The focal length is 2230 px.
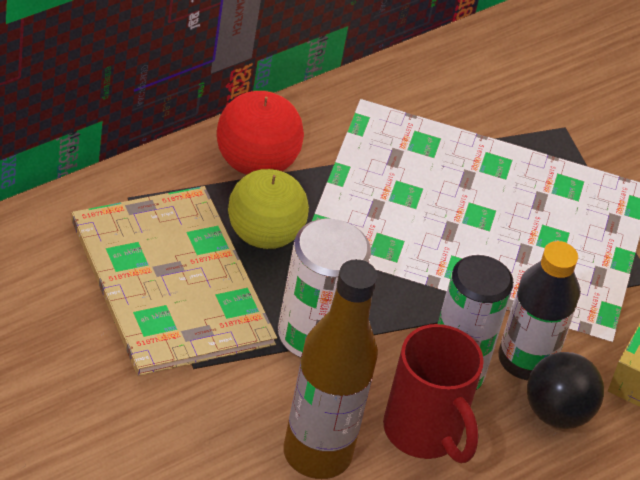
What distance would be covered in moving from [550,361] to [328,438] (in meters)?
0.218

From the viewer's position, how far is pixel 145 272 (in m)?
1.993

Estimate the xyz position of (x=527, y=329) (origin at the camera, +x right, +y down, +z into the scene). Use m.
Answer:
(0.180, 0.078, 1.940)

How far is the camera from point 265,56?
260.4cm

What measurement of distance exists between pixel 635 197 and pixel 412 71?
26.0cm

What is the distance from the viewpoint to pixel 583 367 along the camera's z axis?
1.917 m

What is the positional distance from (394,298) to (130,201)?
25.8cm

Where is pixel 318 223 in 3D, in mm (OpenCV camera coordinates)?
(-1, -14, 1908)

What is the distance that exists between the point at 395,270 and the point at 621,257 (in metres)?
0.220

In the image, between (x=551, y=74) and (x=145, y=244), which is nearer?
(x=145, y=244)

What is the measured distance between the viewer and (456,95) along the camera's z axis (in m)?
2.219

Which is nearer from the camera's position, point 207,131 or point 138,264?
point 138,264

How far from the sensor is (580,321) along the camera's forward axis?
2.038m

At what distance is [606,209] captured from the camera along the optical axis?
84.20 inches

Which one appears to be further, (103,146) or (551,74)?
(103,146)

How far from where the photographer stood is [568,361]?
6.297ft

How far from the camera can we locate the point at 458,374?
1.916 metres
